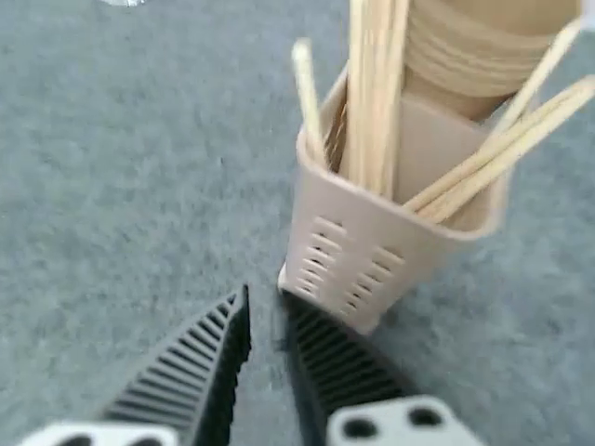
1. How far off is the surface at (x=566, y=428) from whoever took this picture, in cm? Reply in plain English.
The distance from the camera to the surface at (x=566, y=428) is 22 cm.
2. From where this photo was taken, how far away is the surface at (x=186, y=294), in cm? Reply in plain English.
The estimated depth of the surface at (x=186, y=294) from the camera is 29 cm.
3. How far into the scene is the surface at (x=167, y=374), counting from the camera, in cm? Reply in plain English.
In this image, the depth of the surface at (x=167, y=374) is roughly 9 cm.
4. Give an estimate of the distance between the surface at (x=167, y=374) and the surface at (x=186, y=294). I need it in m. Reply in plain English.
The direct distance between the surface at (x=167, y=374) and the surface at (x=186, y=294) works out to 0.20 m.
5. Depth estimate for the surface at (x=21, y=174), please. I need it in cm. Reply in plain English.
In camera coordinates, the surface at (x=21, y=174) has a depth of 35 cm.
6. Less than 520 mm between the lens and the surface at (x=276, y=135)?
Yes.
